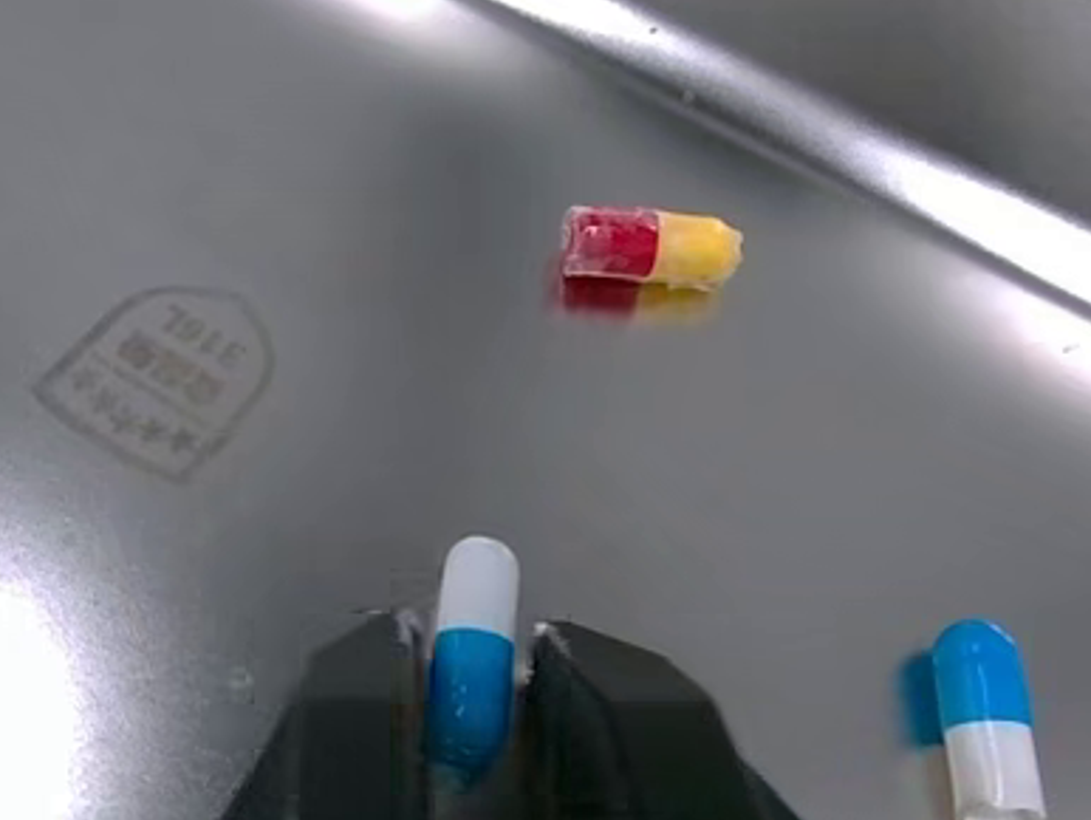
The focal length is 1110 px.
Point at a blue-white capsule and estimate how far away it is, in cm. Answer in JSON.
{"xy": [470, 629], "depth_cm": 10.1}
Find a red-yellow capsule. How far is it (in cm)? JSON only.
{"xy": [654, 250], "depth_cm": 12.2}
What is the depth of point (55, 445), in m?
0.111
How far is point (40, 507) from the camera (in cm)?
10.8
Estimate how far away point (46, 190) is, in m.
0.126
